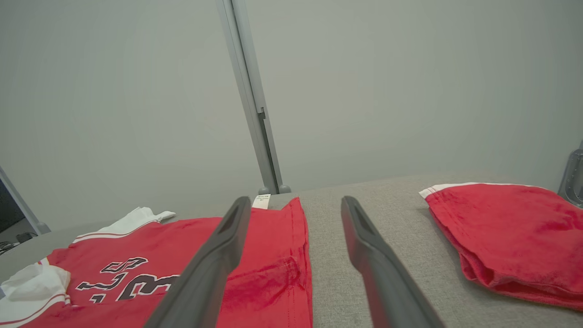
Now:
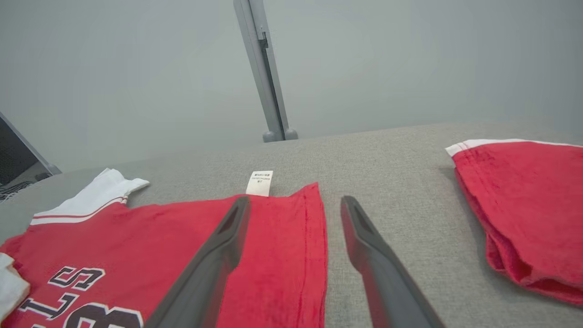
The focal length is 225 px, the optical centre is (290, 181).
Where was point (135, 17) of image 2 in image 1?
[151, 92]
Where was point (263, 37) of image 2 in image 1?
[261, 111]
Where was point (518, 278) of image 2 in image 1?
[487, 282]
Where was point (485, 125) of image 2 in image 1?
[449, 175]
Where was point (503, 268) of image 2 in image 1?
[475, 277]
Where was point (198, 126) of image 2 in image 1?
[197, 183]
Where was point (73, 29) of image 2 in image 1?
[92, 100]
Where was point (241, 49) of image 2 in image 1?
[242, 119]
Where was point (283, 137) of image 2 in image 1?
[277, 192]
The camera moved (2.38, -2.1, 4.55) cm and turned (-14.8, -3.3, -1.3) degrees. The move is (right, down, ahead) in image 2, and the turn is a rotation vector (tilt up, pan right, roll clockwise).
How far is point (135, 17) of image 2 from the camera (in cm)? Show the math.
Same point in image 1: (151, 92)
Lens distortion: too large to triangulate
Estimated depth ~ 55.5 cm
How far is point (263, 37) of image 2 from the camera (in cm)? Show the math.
Same point in image 1: (261, 111)
Lens distortion: small
With the camera's turn undone = (261, 111) rotated by (14.8, 3.3, 1.3) degrees = (274, 40)
Shift in x = 274 - 263 = 11 px
Pixels from centre = 274 - 290 = -16 px
Depth = (focal length * move right - pixels from centre * move ahead) / shift = (225 * 2.38 - (-16) * 4.55) / 11 = (535.5 - (-72.8)) / 11 = 608.3 / 11 = 55.3 cm
